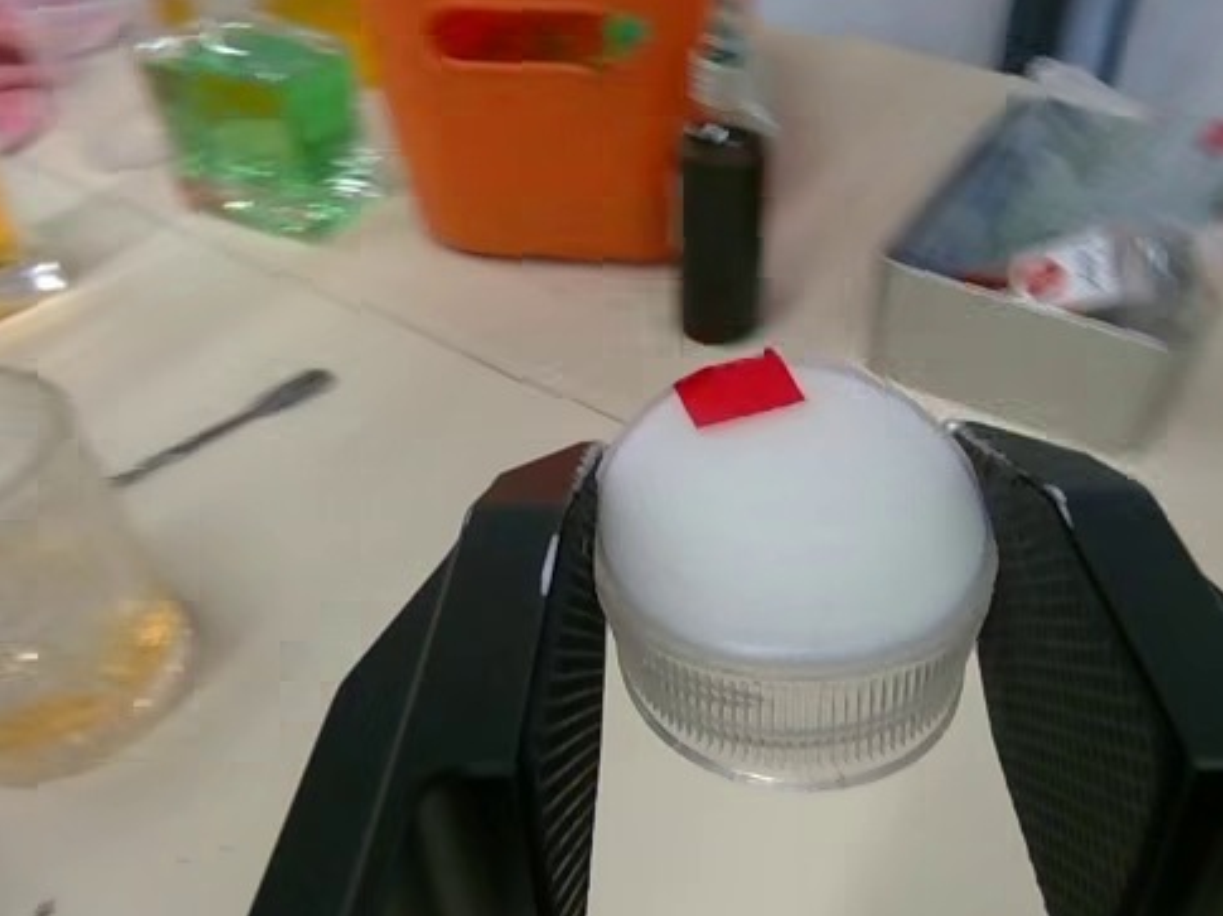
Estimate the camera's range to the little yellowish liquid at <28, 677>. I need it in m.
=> From the lens, the little yellowish liquid at <28, 677> is about 0.253 m away.
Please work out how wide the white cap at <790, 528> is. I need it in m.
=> The breadth of the white cap at <790, 528> is about 0.033 m.
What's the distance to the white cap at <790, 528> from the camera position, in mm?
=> The camera sees the white cap at <790, 528> at a depth of 81 mm.
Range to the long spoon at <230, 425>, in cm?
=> The long spoon at <230, 425> is at a depth of 38.6 cm.
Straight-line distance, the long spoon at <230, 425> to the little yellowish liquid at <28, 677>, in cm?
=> The direct distance between the long spoon at <230, 425> and the little yellowish liquid at <28, 677> works out to 14.6 cm.
